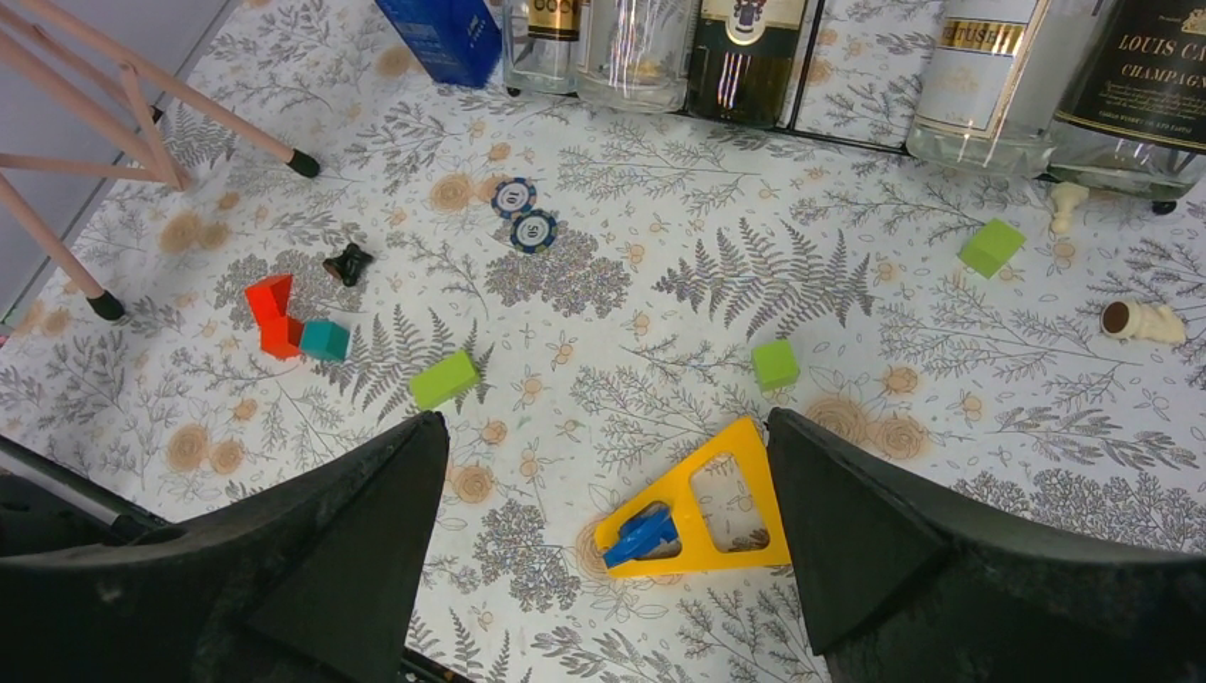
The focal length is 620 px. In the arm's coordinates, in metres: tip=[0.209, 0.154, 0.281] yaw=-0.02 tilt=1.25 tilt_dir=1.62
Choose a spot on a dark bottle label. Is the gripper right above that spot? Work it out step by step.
Dark bottle label: pixel (1137, 93)
Going straight down, the gripper lands at: (693, 524)
Error right in the image ≈ 0.271 m
Error up in the image ≈ 0.226 m
Image right, in the arm's axes = (cos(yaw), sin(yaw)) = (cos(-0.02), sin(-0.02)) = (1.000, -0.020)
Image up, in the arm's axes = (-sin(yaw), cos(yaw)) = (0.020, 1.000)
Move = error right × image right + error up × image up = 0.271 × (1.000, -0.020) + 0.226 × (0.020, 1.000) = (0.276, 0.221) m
Goal = tip + move = (0.209, 0.154) + (0.276, 0.221) = (0.485, 0.375) m
Distance to move = √(0.276² + 0.221²) = 0.354 m
Lined up (within 0.02 m)? 0.354 ≥ 0.02, so no
